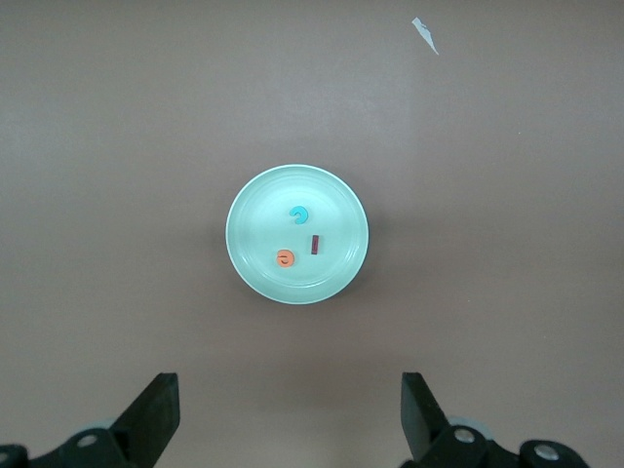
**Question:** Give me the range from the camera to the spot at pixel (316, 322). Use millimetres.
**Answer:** 575 mm

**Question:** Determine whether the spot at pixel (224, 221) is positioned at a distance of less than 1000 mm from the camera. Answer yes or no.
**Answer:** yes

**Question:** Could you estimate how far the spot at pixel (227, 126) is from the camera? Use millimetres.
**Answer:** 519 mm

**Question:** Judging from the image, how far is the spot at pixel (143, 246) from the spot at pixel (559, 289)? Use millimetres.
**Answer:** 620 mm

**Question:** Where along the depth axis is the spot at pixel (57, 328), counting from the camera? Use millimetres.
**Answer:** 585 mm

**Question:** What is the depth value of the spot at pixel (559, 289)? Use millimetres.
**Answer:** 558 mm

